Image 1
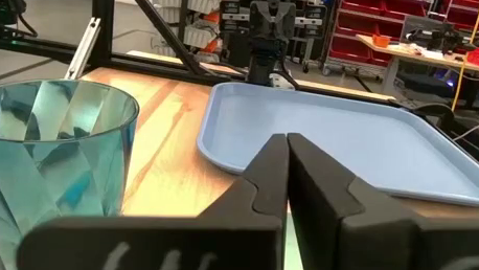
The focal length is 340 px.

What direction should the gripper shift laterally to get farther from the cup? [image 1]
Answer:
right
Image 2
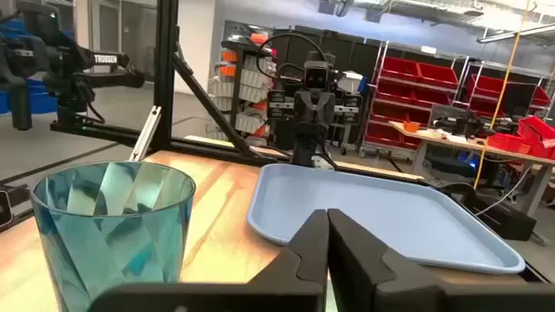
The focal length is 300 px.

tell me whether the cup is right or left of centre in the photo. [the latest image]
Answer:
left
